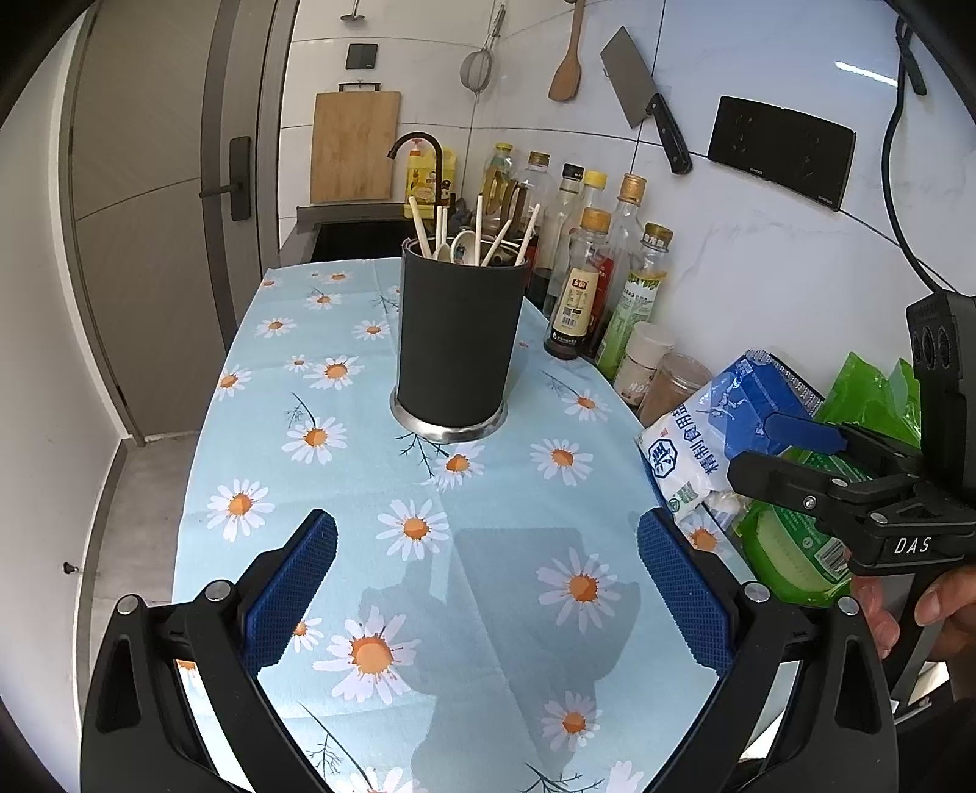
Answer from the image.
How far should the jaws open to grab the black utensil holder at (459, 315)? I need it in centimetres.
around 9.7 cm
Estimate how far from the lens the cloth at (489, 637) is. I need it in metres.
around 0.215 m
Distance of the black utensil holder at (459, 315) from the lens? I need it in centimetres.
around 27.9 cm
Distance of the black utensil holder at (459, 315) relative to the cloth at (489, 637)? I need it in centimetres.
around 23.1 cm
